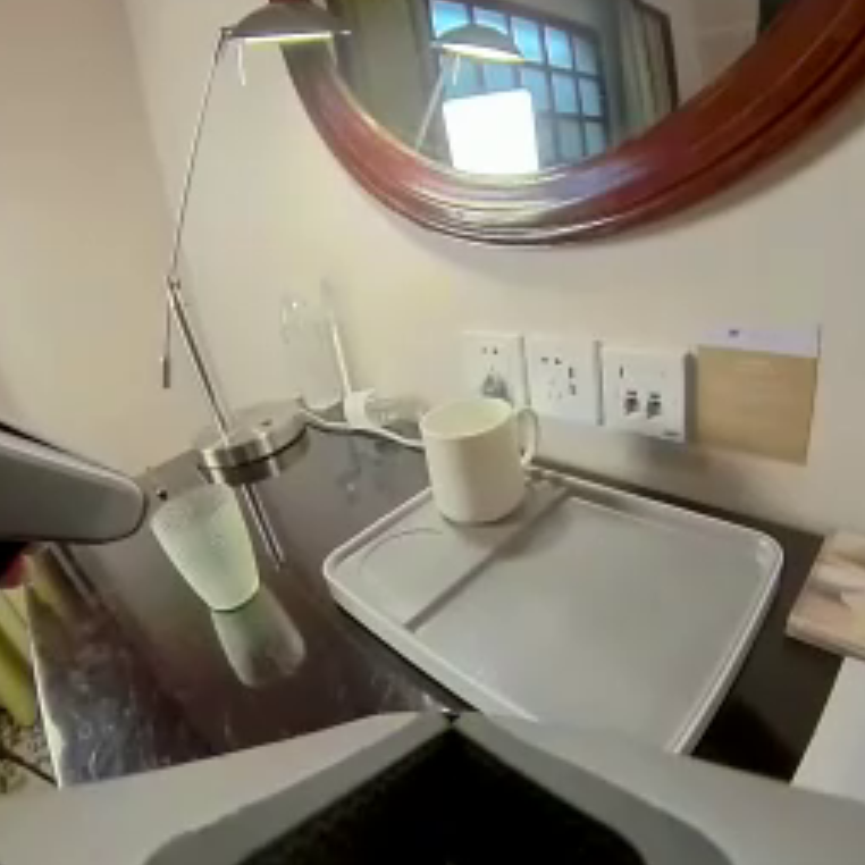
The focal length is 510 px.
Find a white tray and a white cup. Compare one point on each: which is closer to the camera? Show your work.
White tray: at (604, 604), depth: about 35.5 cm
White cup: at (478, 454), depth: about 42.4 cm
Comparison: 35.5 < 42.4
Closer to the camera: white tray
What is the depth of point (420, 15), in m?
0.443
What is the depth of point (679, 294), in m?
0.406
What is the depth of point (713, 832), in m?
0.061
